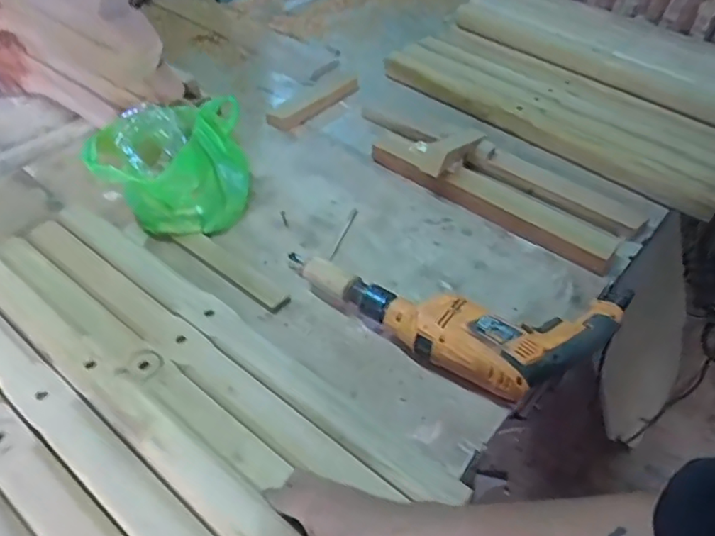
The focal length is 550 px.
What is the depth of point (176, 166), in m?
0.722
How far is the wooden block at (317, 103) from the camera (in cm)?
104.4
